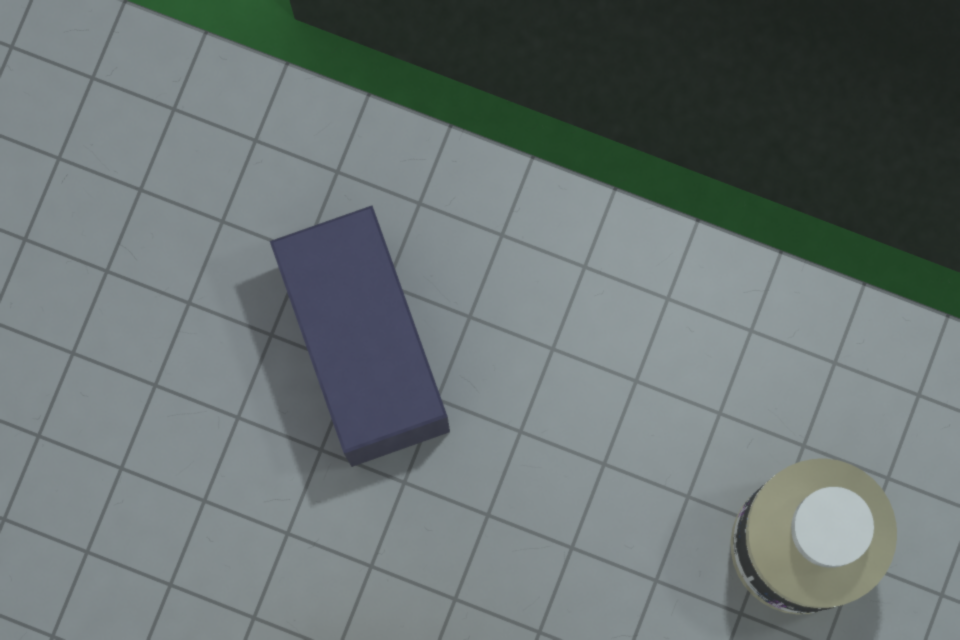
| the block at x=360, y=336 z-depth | 111.4 centimeters |
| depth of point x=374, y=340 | 111.4 centimeters |
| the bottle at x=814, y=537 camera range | 104.6 centimeters |
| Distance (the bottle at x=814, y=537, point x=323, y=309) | 22.0 centimeters |
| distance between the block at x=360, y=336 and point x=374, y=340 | 0.6 centimeters |
